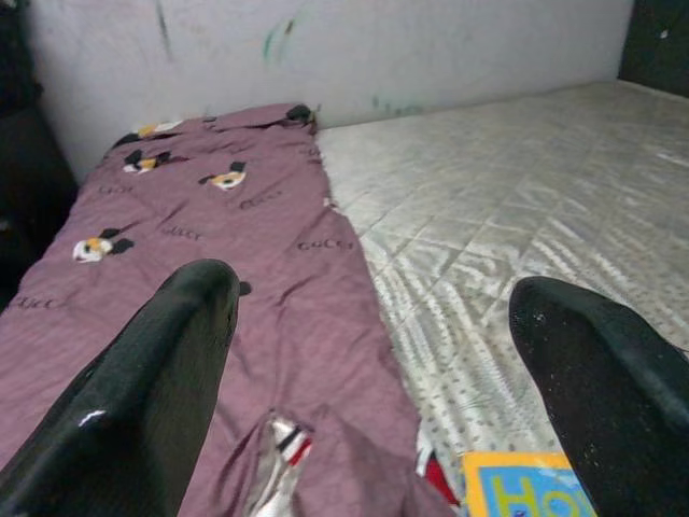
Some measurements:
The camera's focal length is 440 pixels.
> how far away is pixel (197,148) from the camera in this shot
Approximately 46.5 inches
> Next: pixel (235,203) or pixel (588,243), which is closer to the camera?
Pixel (588,243)
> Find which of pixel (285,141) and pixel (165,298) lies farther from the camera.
Pixel (285,141)
